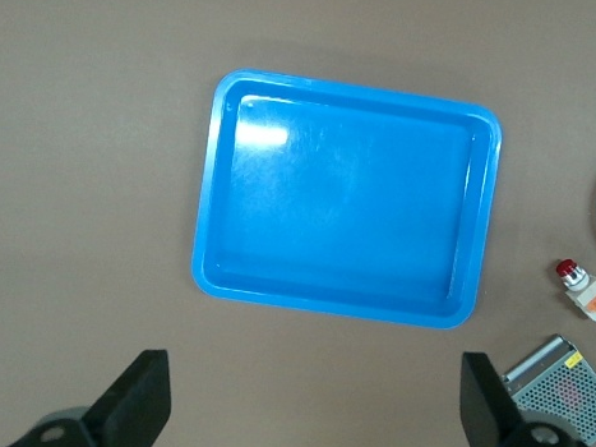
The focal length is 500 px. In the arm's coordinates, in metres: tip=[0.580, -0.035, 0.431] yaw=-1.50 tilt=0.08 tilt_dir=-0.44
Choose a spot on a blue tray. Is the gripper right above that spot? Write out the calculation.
Blue tray: at (346, 197)
Going straight down, the gripper lands at: (324, 239)
Gap right in the image: about 0.029 m
Gap up in the image: about 0.051 m
Image right, in the arm's axes = (cos(yaw), sin(yaw)) = (cos(-1.50), sin(-1.50)) = (0.071, -0.997)
Image up, in the arm's axes = (-sin(yaw), cos(yaw)) = (0.997, 0.071)
Move = gap right * image right + gap up * image up = 0.029 * (0.071, -0.997) + 0.051 * (0.997, 0.071) = (0.053, -0.025) m
Goal = tip + move = (0.580, -0.035) + (0.053, -0.025) = (0.633, -0.060) m
Length of the move = sqrt(0.053^2 + (-0.025)^2) = 0.059 m
Lined up (within 0.02 m)? 0.059 >= 0.02, so no
